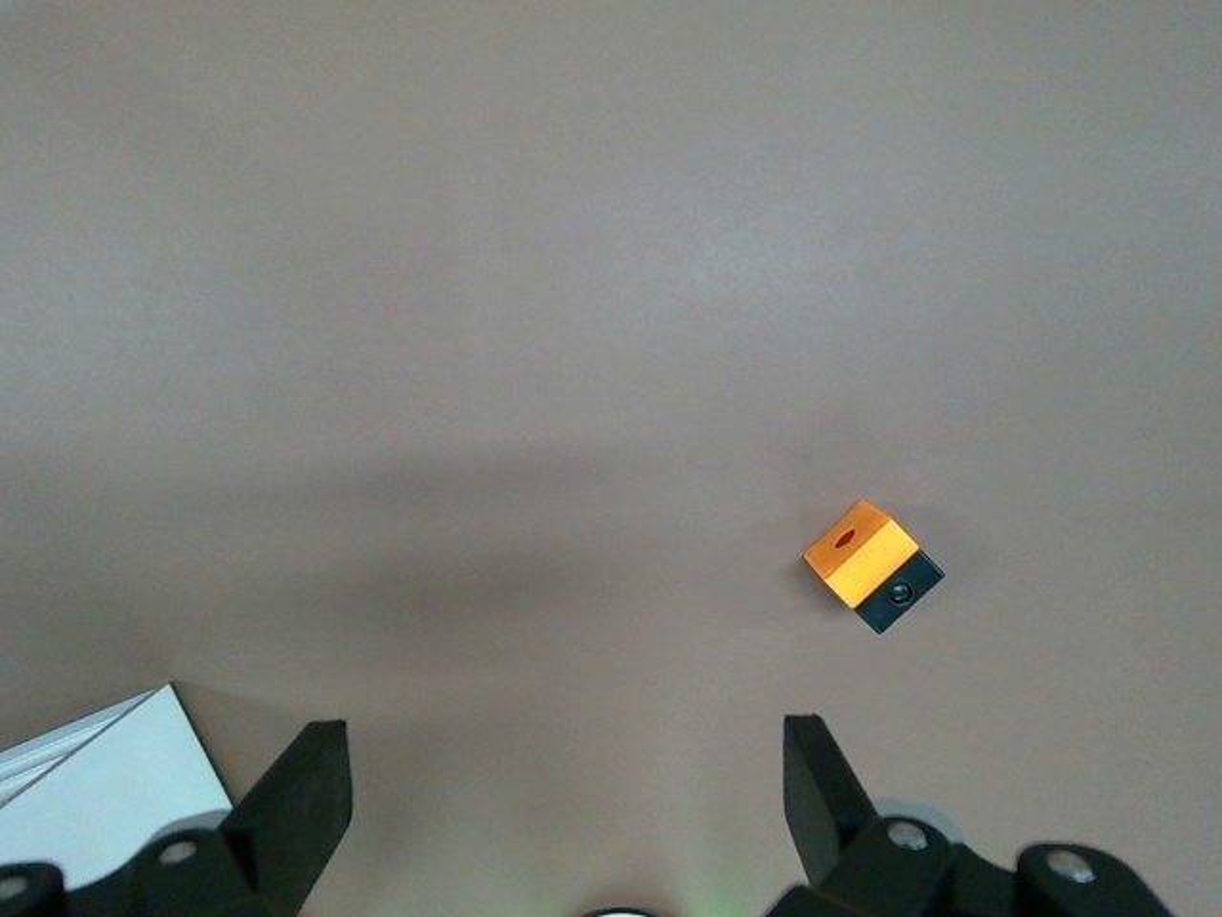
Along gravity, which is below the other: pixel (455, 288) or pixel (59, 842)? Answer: Pixel (455, 288).
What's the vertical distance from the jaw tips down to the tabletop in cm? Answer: About 47.4 centimeters.
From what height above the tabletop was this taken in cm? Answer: About 62.6 centimeters.
